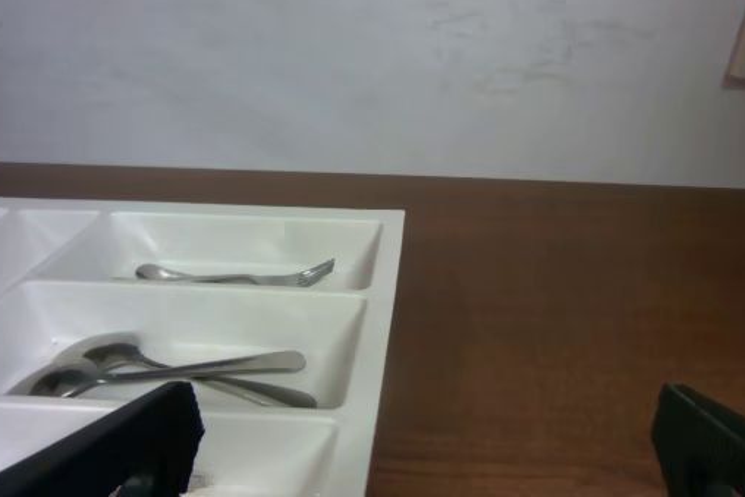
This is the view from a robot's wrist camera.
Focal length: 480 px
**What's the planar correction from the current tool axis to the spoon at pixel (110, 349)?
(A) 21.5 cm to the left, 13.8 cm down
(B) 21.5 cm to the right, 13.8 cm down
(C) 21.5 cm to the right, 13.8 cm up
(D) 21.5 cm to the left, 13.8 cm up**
(A)

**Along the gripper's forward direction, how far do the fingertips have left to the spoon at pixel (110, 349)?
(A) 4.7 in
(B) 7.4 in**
(B)

